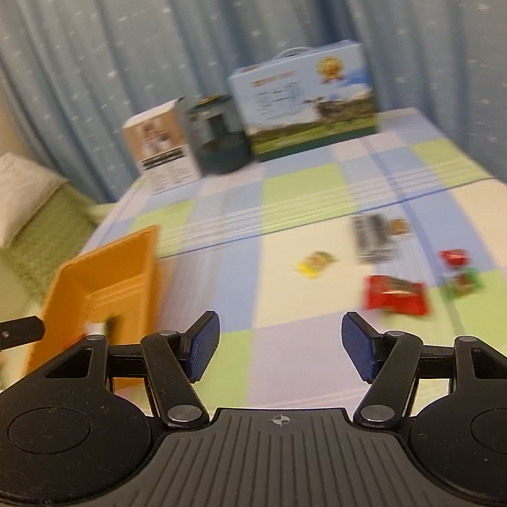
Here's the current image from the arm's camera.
How much distance lies between the desk @ (304, 186) and the small red sweet @ (454, 257), point to point? Reply in plain English. Around 0.310 meters.
Is the larger red packet @ (396, 294)'s width under 0.02 meters? (Y/N) N
Which object, the larger red packet @ (396, 294) or the yellow candy @ (315, 263), has more distance to the camera? Reply in plain English. I think the yellow candy.
What depth would a depth sensor at the camera report for the dark striped packet @ (372, 239)? Reply in plain English. Approximately 0.399 meters.
For this image, determine the depth of the small red sweet @ (454, 257). Reply in plain English. Its depth is about 0.337 meters.
